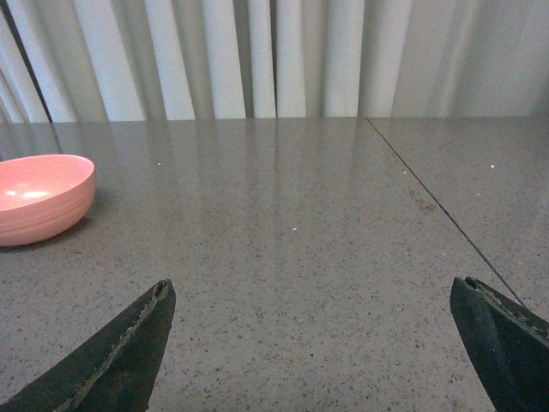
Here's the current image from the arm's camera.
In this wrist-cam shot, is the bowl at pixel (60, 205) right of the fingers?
nope

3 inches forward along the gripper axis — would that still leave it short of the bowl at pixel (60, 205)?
yep

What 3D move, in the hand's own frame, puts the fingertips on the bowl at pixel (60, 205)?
left by 7.8 inches, then down by 3.0 inches, then forward by 7.3 inches

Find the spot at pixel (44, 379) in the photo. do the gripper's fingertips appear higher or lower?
higher

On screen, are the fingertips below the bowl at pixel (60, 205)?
yep

